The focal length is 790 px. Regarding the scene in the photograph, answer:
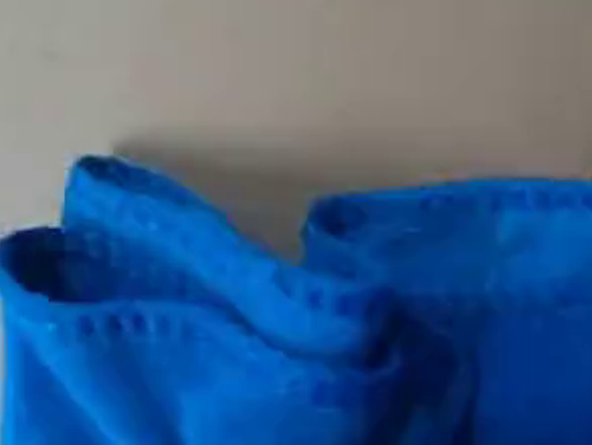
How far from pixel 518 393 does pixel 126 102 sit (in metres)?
0.09

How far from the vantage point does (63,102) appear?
142 mm

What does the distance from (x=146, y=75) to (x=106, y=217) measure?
1.05 inches

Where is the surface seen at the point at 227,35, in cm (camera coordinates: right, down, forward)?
(-1.2, -3.2, 13.9)

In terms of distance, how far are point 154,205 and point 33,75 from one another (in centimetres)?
3.6

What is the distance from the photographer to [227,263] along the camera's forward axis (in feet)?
0.40

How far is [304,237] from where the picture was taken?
0.453 feet

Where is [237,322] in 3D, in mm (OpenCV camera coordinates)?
(-9, 16, 122)

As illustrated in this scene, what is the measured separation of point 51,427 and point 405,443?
64 mm

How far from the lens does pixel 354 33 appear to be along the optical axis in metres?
0.14

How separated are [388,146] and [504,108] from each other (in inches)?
0.82

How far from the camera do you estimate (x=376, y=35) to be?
13.8 centimetres

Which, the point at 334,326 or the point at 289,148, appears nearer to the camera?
the point at 334,326

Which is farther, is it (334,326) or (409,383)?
(409,383)

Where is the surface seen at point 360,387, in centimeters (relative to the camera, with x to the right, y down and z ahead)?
(0.9, 2.4, 11.3)

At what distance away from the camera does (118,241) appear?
0.440ft

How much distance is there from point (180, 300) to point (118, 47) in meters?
0.05

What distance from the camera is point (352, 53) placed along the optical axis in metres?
0.14

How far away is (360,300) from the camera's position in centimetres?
11.3

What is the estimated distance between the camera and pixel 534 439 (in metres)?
0.14
